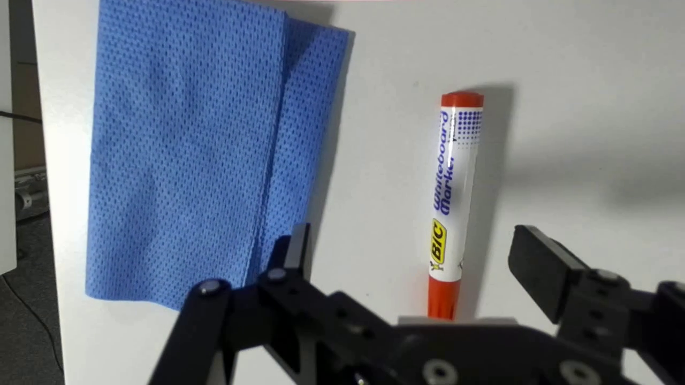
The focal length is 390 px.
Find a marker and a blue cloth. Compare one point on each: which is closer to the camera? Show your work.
Marker: pixel (462, 103), depth ≈ 18.7 cm
Blue cloth: pixel (217, 71), depth ≈ 20.8 cm
Compare the depths: 18.7 < 20.8
Closer to the camera: marker
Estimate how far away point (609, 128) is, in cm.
19.9
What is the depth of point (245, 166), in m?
0.223
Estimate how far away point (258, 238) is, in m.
0.236
